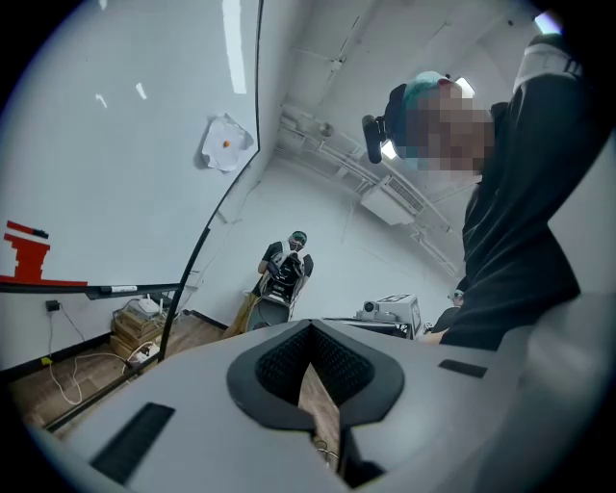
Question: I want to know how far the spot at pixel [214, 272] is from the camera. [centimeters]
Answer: 185.4

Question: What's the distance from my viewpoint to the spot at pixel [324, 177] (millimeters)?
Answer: 2642

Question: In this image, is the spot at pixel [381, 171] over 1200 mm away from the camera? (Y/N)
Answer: Y

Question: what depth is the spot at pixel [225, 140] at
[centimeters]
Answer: 47.9

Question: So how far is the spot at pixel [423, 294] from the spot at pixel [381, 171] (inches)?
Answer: 108.8

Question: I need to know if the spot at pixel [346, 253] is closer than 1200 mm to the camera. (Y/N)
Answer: N

